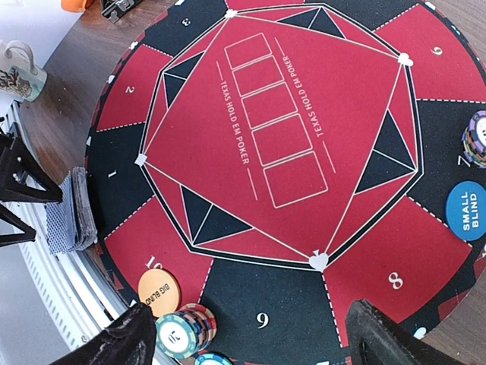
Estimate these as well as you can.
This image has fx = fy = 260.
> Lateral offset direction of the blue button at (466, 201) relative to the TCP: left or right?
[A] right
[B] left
A
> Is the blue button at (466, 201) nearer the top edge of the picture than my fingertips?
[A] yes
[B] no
A
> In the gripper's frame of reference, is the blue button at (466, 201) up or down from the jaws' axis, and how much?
up by 0.9 cm
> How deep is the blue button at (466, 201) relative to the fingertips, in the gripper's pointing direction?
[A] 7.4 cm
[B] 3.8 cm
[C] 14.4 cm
A
